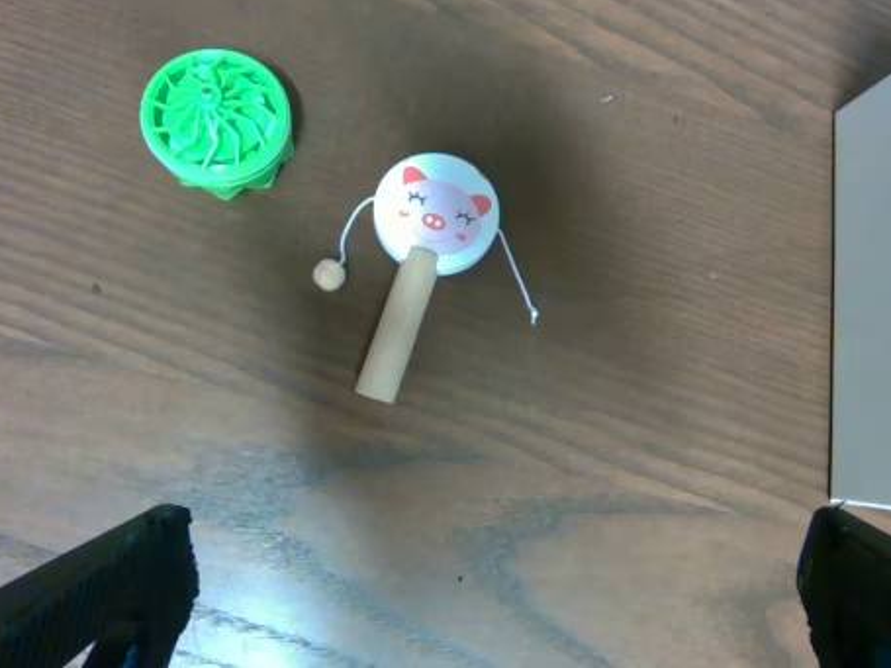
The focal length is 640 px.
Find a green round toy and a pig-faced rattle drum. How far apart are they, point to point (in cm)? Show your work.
Green round toy: pixel (216, 110), depth: about 22.6 cm
Pig-faced rattle drum: pixel (437, 210), depth: about 25.1 cm
Difference across the image: about 8.3 cm
Depth difference = 25.1 - 22.6 = 2.5 cm
Distance = sqrt(difference across the image^2 + depth difference^2) = sqrt(8.3^2 + 2.5^2) = 8.7 cm
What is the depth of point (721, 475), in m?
0.26
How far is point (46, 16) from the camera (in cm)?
24.7
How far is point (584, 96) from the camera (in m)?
0.28
